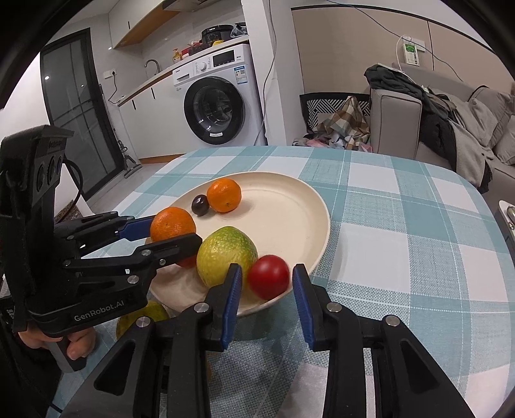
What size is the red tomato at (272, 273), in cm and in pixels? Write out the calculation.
Actual size ~ 2.8 cm
Edges: (254, 293), (285, 261)
Apparent size = sqrt((285 - 254)**2 + (293 - 261)**2) = 45 px
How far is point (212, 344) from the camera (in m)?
0.061
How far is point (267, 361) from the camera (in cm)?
11.5
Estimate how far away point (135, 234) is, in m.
0.149
